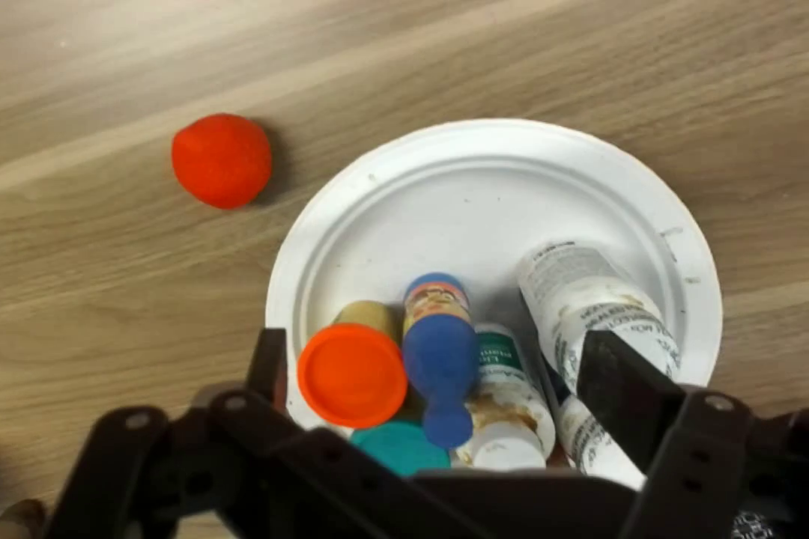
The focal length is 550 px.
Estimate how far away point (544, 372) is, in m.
0.274
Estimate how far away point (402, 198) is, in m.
0.267
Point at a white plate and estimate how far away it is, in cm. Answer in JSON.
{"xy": [481, 188], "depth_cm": 26.3}
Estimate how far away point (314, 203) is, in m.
0.262
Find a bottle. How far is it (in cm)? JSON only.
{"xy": [440, 349], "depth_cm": 21.5}
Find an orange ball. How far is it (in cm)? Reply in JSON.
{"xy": [221, 158], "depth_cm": 23.6}
